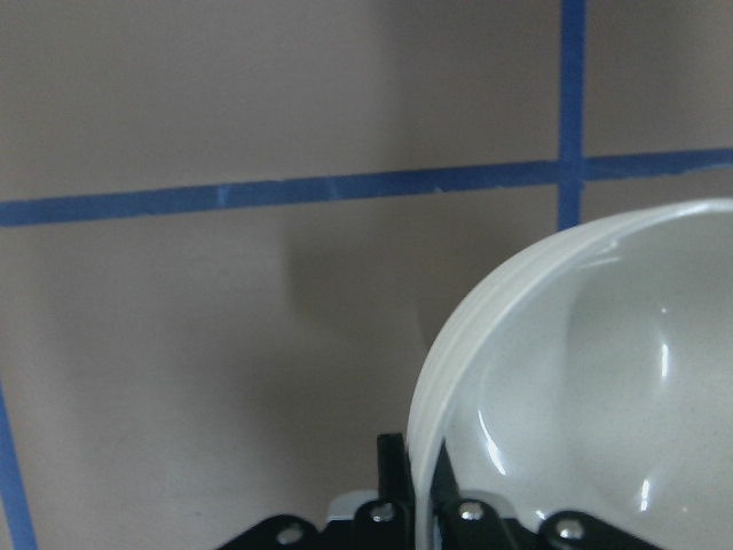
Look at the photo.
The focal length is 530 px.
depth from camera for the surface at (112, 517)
From the viewpoint of this photo, the surface at (112, 517) is 9.0 inches away.

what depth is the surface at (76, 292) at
From the look of it, the surface at (76, 292) is 8.2 inches from the camera.

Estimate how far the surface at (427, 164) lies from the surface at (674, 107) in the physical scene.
The distance separating the surface at (674, 107) and the surface at (427, 164) is roughly 4.1 inches.

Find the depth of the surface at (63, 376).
The surface at (63, 376) sits 8.4 inches from the camera.

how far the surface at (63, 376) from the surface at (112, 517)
Measured point to point, the surface at (63, 376) and the surface at (112, 517) are 2.6 inches apart.

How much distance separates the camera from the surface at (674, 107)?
The estimated depth of the surface at (674, 107) from the camera is 8.5 inches.

